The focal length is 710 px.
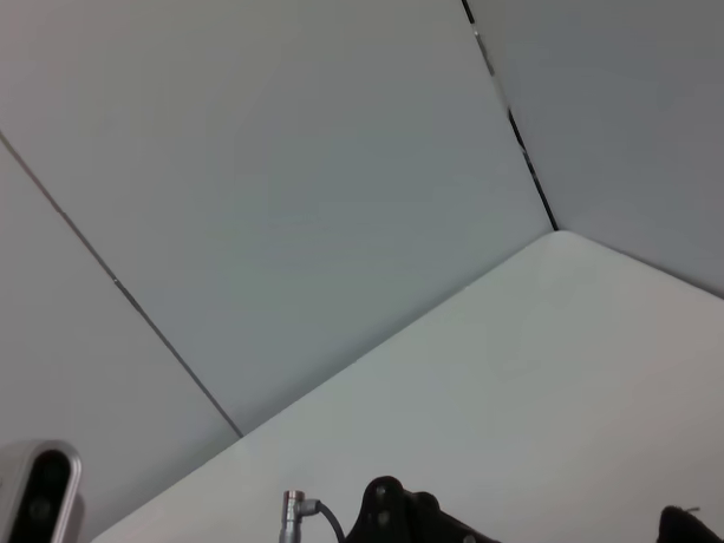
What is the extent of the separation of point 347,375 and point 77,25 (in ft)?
1.309

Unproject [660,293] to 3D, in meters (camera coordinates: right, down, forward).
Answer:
(0.253, 0.019, 0.609)

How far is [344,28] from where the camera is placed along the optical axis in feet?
2.057

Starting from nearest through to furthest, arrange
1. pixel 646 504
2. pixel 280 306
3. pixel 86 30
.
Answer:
pixel 646 504 < pixel 86 30 < pixel 280 306

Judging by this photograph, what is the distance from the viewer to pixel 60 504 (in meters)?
0.246

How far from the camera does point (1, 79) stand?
0.553 m

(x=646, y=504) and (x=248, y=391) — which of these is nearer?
(x=646, y=504)

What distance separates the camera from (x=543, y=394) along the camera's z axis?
579mm

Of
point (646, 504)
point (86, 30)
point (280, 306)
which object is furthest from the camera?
point (280, 306)

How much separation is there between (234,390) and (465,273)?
0.269 meters

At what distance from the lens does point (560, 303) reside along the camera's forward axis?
2.169 ft

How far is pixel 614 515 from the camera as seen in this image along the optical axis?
0.463 metres

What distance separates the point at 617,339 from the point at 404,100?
286 millimetres

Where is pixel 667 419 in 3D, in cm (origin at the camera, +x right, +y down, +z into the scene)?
(21.3, 10.3, 50.2)

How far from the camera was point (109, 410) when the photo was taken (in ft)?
2.218

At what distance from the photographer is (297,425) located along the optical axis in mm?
701

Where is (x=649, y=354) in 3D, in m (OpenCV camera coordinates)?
(0.223, 0.065, 0.559)

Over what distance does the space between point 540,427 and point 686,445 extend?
0.107 meters

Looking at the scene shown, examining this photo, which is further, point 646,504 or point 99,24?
point 99,24

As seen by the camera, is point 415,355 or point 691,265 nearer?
point 691,265

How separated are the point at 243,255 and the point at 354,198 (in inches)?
4.68

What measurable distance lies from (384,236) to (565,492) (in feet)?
1.019

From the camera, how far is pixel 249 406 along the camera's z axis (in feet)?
2.388
